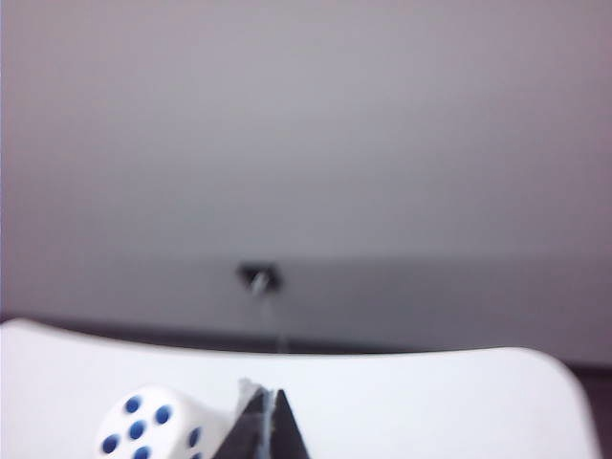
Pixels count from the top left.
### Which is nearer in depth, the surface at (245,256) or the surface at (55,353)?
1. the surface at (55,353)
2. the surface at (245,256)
1.

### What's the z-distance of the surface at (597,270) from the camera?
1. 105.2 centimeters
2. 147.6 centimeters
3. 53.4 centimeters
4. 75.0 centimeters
4.

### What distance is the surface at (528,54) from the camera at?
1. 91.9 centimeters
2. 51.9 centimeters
2.

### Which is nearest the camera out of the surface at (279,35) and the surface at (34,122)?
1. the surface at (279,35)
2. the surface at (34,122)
1.

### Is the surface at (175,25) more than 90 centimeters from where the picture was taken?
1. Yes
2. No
2.

